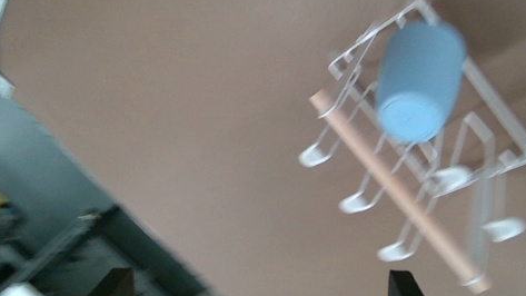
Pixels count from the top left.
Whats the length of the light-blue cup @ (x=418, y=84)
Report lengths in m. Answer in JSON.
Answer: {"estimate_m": 0.107}
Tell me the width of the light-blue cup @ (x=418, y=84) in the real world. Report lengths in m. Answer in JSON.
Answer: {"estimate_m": 0.070}
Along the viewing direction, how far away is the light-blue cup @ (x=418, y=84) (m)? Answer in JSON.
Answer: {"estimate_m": 0.342}
